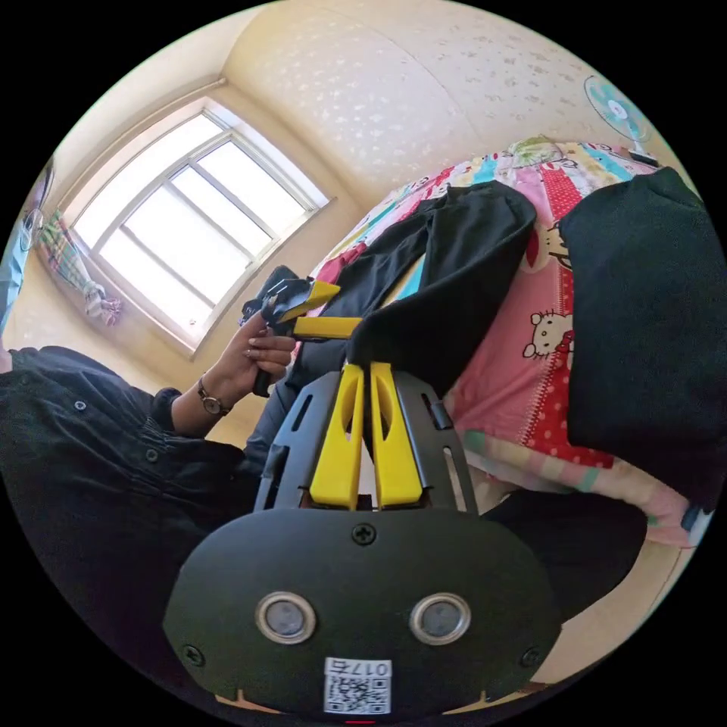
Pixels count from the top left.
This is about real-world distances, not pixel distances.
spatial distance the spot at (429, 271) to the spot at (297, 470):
485 mm
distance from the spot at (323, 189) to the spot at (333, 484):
2379 mm
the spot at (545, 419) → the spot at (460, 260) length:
398 mm
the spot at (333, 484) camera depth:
62 mm
